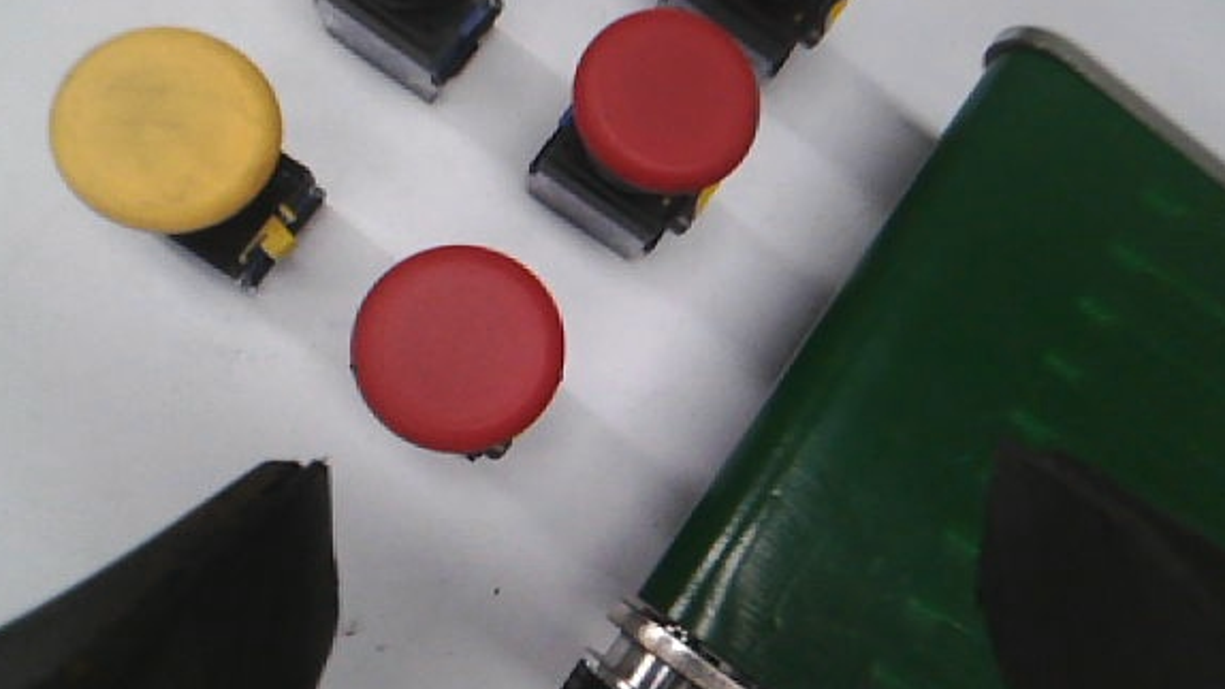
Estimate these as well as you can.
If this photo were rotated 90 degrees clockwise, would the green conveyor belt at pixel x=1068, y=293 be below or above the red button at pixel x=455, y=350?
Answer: below
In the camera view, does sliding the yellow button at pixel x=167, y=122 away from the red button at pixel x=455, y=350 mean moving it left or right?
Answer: left
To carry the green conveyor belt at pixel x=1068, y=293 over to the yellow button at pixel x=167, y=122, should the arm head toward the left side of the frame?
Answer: yes
